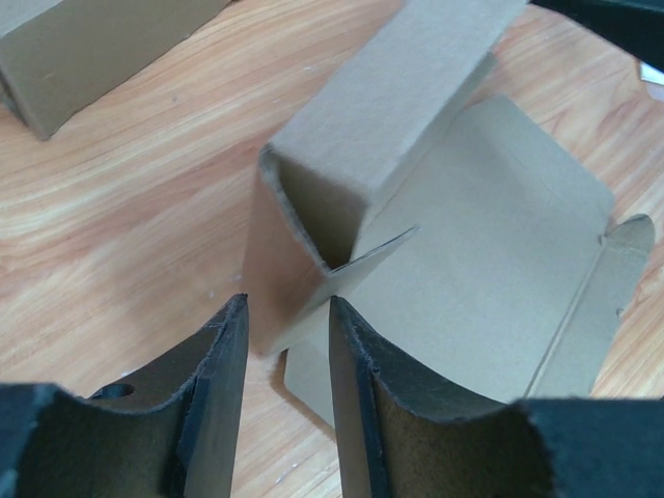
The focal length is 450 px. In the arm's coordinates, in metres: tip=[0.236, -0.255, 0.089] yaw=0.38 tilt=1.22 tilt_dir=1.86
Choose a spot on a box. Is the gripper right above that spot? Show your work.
Box: at (49, 52)
Going straight down, the gripper lands at: (287, 305)
Gap right in the picture ≈ -0.097 m
Gap up in the picture ≈ 0.108 m
Picture right, in the arm's axes = (cos(yaw), sin(yaw)) = (cos(0.38), sin(0.38)) = (0.929, 0.371)
Picture up, in the arm's axes = (-sin(yaw), cos(yaw)) = (-0.371, 0.929)
Move = gap right × picture right + gap up × picture up = -0.097 × (0.929, 0.371) + 0.108 × (-0.371, 0.929) = (-0.130, 0.064) m
Goal = tip + move = (0.236, -0.255) + (-0.130, 0.064) = (0.106, -0.191) m
Distance to move = √((-0.130)² + 0.064²) = 0.145 m
Lined up (within 0.02 m)? 0.145 ≥ 0.02, so no
